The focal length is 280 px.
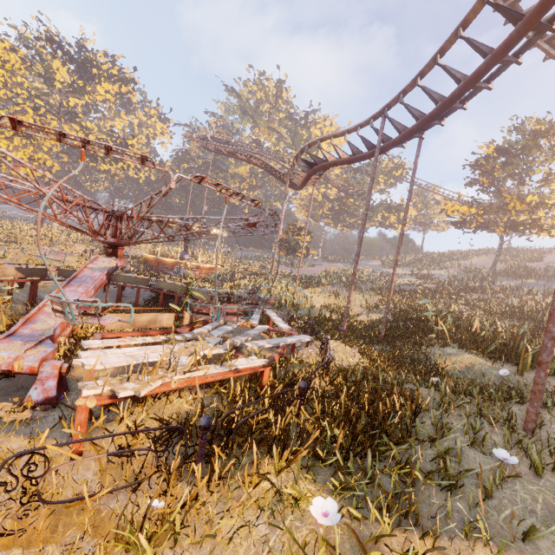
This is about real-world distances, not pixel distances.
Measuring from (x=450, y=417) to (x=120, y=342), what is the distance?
20.3ft

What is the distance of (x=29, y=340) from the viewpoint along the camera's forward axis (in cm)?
466

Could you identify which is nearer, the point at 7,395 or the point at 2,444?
the point at 2,444

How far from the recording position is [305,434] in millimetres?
4320

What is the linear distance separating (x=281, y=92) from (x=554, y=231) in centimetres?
5691

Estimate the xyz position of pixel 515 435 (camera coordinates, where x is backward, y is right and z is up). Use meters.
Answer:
(-4.59, 3.93, -2.62)

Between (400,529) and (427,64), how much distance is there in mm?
12289

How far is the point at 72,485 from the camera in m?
3.03

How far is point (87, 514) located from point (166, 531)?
924 mm

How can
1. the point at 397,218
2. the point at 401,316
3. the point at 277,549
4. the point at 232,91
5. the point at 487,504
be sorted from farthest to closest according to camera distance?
1. the point at 232,91
2. the point at 397,218
3. the point at 401,316
4. the point at 487,504
5. the point at 277,549

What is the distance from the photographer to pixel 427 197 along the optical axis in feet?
178

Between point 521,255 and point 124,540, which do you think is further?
point 521,255

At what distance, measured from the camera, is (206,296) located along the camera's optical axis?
10.6 metres

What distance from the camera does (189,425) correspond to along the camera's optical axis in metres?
3.72

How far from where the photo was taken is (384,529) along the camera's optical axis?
8.63ft

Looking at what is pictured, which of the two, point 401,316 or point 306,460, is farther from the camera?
point 401,316

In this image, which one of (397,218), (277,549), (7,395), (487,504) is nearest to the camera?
(277,549)

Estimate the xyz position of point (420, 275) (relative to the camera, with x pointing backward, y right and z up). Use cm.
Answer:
(-3947, 2029, 31)

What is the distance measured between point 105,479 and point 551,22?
14.3 meters

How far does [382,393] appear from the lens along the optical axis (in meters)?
5.32

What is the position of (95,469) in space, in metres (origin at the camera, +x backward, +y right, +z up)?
(-3.28, -2.15, -2.27)

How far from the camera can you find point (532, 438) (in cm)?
426

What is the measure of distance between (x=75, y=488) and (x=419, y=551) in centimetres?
348
